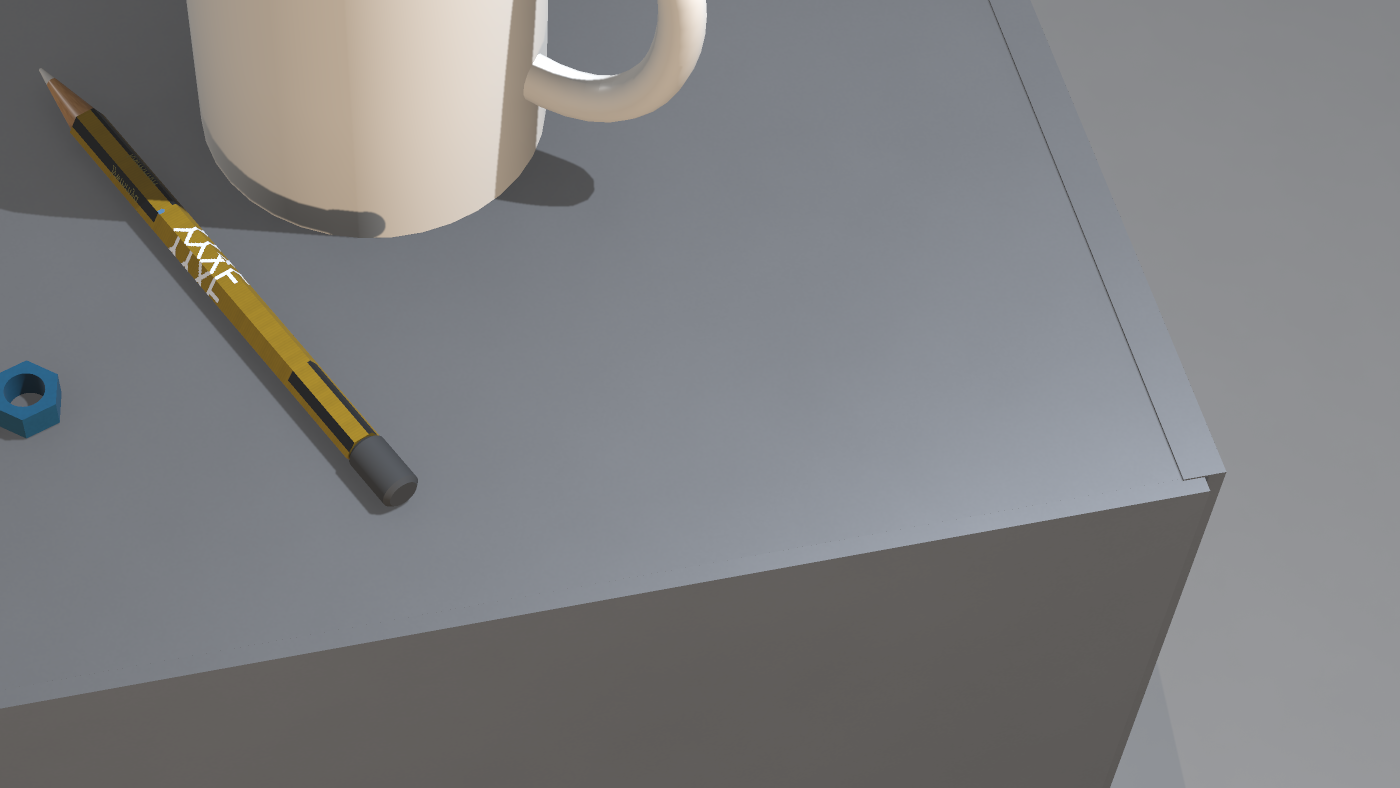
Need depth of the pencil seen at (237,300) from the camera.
598 mm
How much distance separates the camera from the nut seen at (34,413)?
580 mm
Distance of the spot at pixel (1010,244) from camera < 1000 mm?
yep
